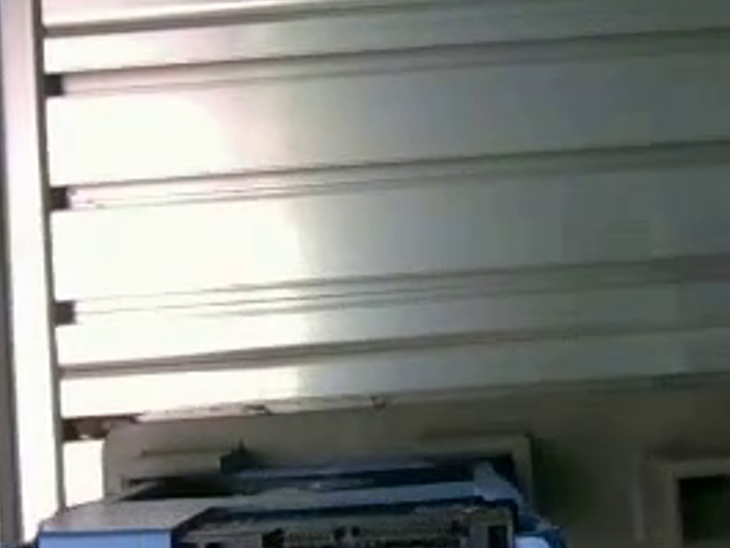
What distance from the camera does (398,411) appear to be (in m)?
0.37

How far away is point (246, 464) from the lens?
0.37 meters

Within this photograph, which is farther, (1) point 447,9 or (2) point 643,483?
(1) point 447,9

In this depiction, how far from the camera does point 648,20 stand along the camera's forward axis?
0.38m

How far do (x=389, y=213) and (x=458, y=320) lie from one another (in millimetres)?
44

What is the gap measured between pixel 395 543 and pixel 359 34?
215 millimetres

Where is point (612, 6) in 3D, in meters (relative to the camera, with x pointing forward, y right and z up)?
(0.377, 0.087, 0.094)

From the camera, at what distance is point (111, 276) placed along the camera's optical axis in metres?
0.38

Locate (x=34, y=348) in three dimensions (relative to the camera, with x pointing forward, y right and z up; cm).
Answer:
(38.1, -11.3, -2.6)

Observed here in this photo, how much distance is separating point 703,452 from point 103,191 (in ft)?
0.74

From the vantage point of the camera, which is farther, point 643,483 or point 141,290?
point 141,290

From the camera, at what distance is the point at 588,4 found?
1.239 feet

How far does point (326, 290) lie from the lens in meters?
0.38

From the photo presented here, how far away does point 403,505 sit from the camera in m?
0.24

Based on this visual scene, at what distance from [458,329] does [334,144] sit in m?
0.08

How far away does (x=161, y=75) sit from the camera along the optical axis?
0.39 m

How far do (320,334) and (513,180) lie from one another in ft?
0.28

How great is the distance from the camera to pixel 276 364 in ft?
1.24

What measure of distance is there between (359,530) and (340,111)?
19.3cm

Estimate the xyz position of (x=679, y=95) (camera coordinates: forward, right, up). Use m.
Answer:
(0.374, 0.110, 0.062)
